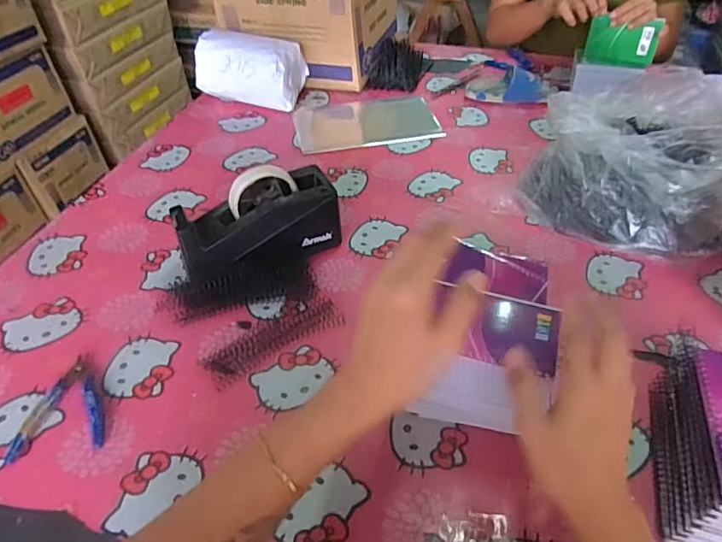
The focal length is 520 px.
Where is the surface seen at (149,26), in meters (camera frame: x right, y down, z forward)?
(-0.990, -1.151, 2.510)

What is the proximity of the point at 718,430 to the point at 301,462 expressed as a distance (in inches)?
12.07

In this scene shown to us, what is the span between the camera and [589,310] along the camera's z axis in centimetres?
38.9

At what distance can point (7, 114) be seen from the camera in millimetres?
1897

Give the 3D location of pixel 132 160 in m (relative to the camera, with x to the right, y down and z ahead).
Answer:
(-0.390, -0.191, 0.922)

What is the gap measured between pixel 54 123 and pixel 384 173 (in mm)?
1783

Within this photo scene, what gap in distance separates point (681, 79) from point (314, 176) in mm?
536

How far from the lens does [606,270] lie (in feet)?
2.150

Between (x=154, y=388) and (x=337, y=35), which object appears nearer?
(x=154, y=388)

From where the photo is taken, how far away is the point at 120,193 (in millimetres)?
846

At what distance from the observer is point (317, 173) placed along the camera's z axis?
2.284 feet

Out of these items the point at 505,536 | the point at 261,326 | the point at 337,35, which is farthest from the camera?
the point at 337,35

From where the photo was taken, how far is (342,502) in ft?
1.512

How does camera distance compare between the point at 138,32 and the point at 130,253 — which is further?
the point at 138,32

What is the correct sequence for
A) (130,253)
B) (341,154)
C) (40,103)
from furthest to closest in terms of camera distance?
(40,103), (341,154), (130,253)

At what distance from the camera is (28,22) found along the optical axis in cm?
191.8

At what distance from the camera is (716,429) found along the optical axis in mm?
368

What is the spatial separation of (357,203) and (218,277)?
0.830 feet

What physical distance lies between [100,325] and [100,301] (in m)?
0.043

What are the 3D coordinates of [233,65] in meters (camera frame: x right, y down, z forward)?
(-0.236, -0.385, 0.988)

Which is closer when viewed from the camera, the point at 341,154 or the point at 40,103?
the point at 341,154

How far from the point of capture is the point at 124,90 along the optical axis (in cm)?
243.4

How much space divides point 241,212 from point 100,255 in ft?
0.766
